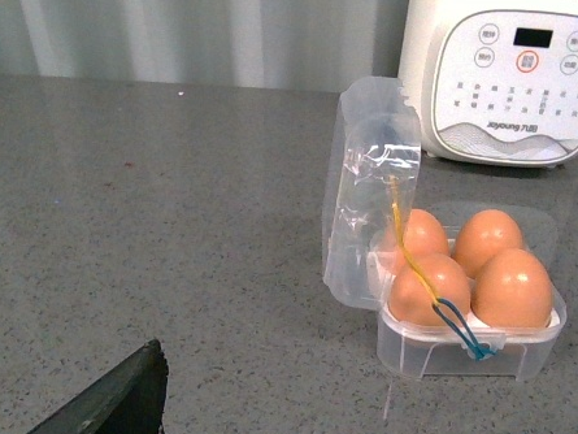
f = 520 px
Looking at the spot at pixel [470, 152] and the spot at pixel [105, 316], the one further back is the spot at pixel [470, 152].
The spot at pixel [357, 321] is at a depth of 31.4 cm.
Between the spot at pixel [194, 139] and the spot at pixel [350, 428], the more distant from the lens is the spot at pixel [194, 139].
The depth of the spot at pixel [81, 157] is 53.2 cm.
The distance between the camera and the spot at pixel [103, 153] comes out to 54.3 cm.
